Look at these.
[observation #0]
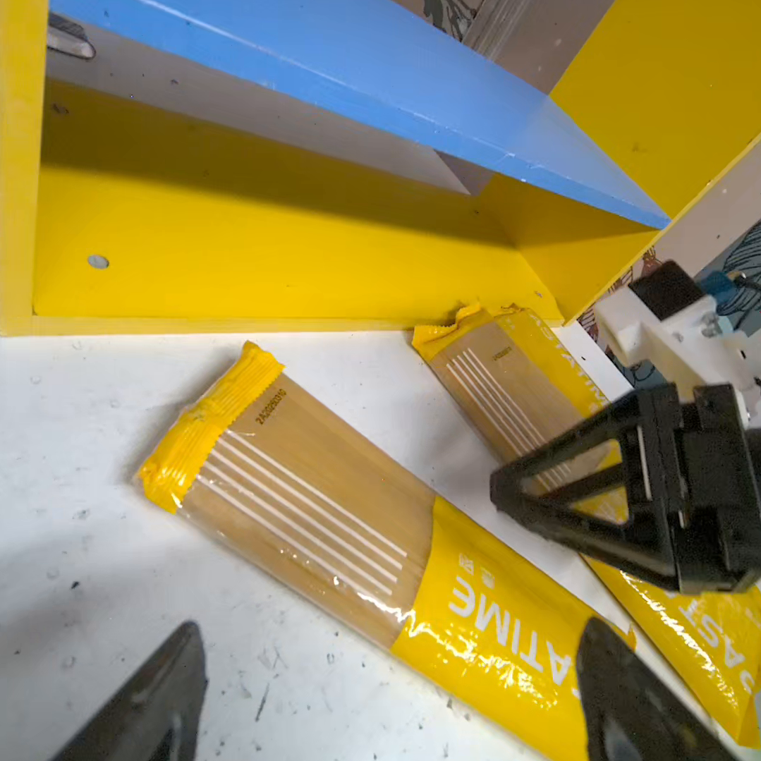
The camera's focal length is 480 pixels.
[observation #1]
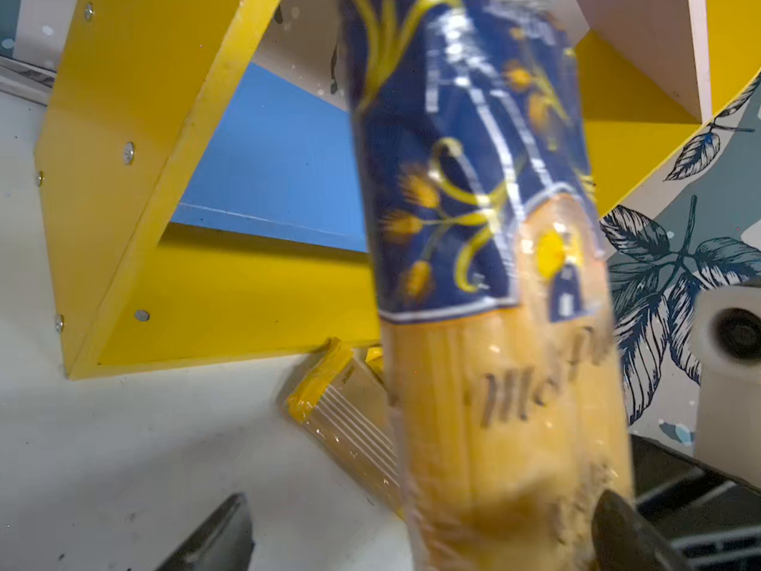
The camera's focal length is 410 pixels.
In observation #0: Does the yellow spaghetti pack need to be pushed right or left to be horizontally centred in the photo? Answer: Right
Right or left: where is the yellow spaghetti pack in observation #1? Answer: Right
